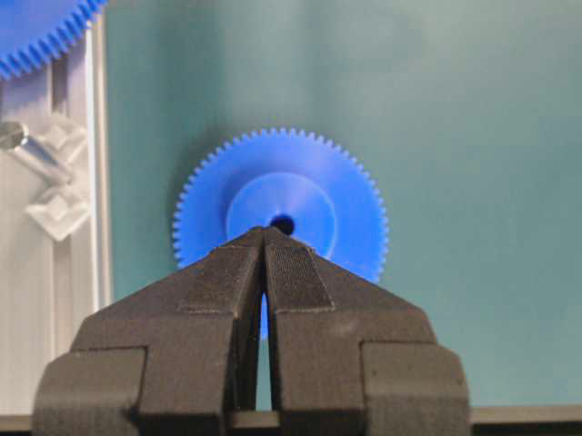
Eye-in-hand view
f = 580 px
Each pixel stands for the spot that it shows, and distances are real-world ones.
Q1. What distance is there between the spot at pixel column 555, row 74 and the spot at pixel column 339, row 176?
A1. 0.136 m

Q2. Tell me the distance from the camera to the spot at pixel column 92, row 371.
A2. 0.081 m

Q3. Range to the spot at pixel column 555, row 74?
A3. 0.310 m

Q4. Could you work out the distance between the spot at pixel column 415, row 176 and the spot at pixel column 220, row 298?
A4. 0.209 m

Q5. How far is the spot at pixel column 339, row 176 beyond the spot at pixel column 220, row 298 as seen from the camera?
A5. 0.173 m

Q6. Depth to the spot at pixel column 415, row 176, please.
A6. 0.296 m

Q7. Could you work out the distance between the spot at pixel column 563, row 153 and the spot at pixel column 92, row 371?
A7. 0.286 m

Q8. How far into the scene is the spot at pixel column 563, row 153, counting from the camera?
A8. 0.301 m

